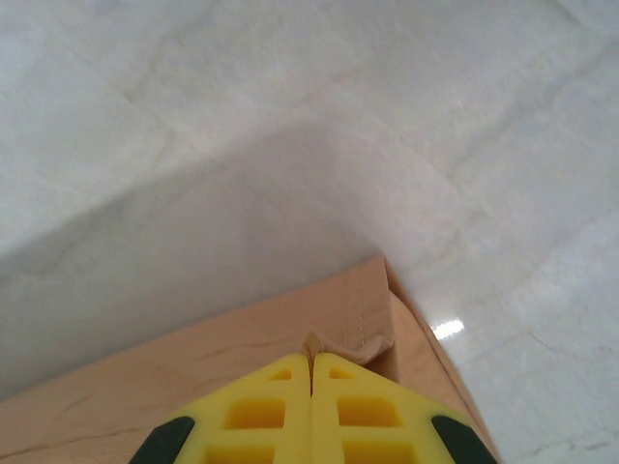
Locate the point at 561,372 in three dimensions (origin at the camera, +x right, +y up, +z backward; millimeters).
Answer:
(126, -68, -185)

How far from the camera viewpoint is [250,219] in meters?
0.166

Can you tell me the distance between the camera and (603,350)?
183 mm

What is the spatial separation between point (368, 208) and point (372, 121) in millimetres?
37

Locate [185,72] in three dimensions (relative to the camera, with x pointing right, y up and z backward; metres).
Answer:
(-0.049, 0.065, -0.153)

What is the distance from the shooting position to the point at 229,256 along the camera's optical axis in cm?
16.9

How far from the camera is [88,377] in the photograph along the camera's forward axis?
0.176 metres

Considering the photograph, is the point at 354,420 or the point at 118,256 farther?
the point at 118,256

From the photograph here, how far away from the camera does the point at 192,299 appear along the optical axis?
6.82 inches

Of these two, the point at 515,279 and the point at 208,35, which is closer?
the point at 208,35

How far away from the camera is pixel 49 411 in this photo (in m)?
0.177

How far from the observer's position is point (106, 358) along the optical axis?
177mm

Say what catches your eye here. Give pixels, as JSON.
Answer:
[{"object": "hem", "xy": [343, 343]}]

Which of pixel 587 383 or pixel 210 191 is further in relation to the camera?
pixel 587 383

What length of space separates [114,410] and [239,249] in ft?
0.317

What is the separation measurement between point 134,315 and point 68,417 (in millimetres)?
59

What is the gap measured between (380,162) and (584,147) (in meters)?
0.088

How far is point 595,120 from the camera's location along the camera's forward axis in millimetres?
160
